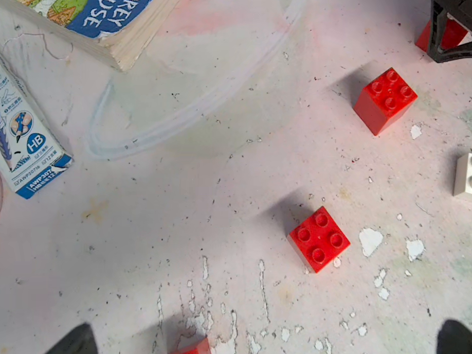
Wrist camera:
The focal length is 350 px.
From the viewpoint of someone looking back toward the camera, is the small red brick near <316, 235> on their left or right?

left

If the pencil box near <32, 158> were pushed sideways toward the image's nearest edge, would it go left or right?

left

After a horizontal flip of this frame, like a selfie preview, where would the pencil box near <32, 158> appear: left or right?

right

